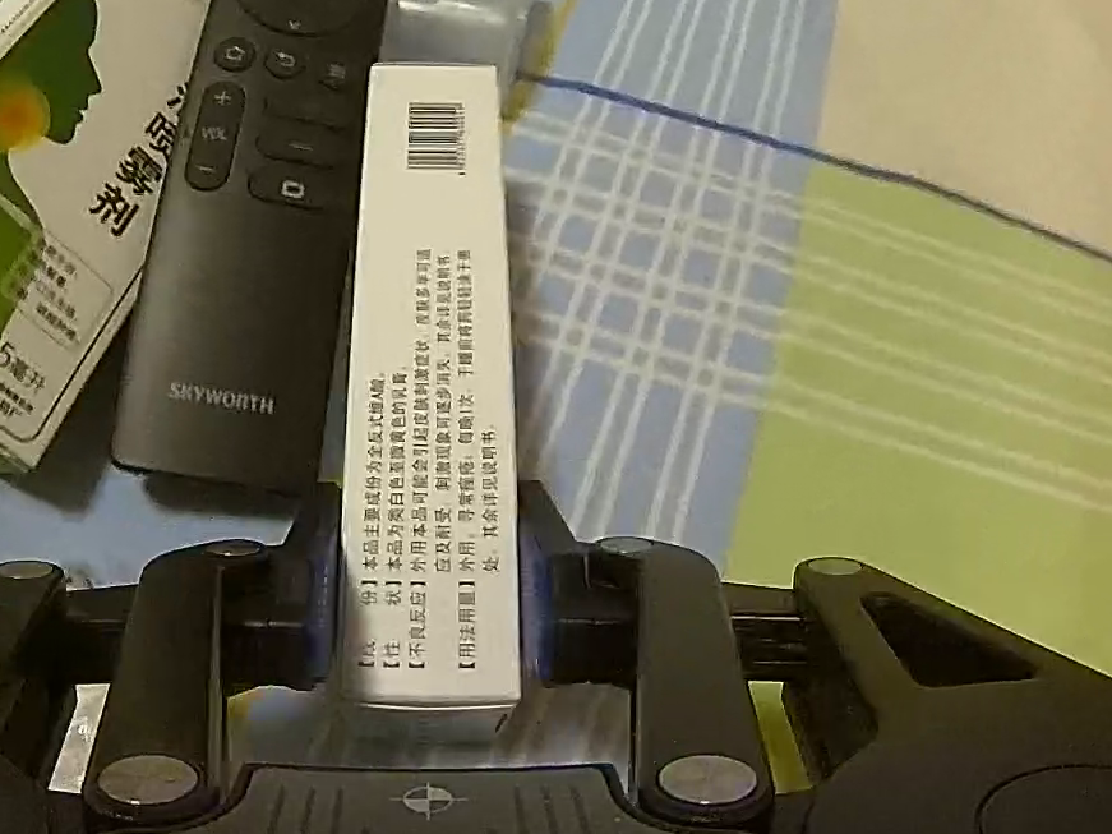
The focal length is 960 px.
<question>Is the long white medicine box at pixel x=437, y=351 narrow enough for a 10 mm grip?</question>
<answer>no</answer>
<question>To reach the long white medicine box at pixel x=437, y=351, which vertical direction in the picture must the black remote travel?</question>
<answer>down</answer>
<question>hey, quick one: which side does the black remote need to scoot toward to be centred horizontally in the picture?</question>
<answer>right</answer>
